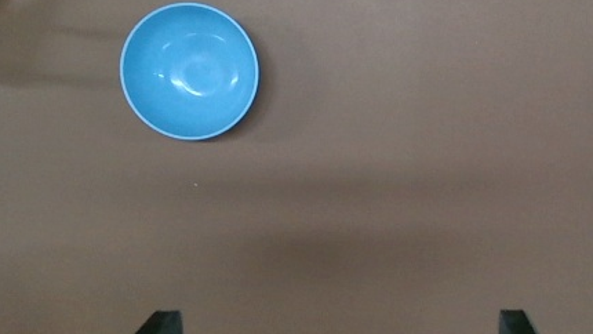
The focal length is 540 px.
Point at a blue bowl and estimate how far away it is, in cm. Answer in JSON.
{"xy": [189, 64], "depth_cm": 56.7}
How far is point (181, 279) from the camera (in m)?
0.60
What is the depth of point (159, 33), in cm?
54.2
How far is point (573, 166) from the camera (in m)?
0.61
